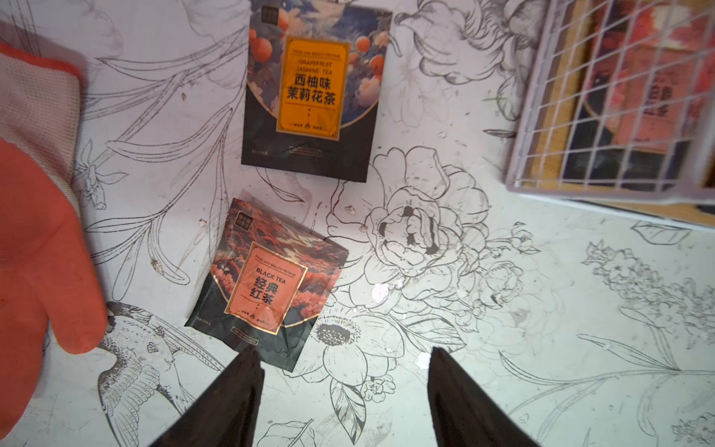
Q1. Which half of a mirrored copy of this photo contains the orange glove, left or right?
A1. right

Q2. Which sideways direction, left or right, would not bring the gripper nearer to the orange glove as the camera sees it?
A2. right

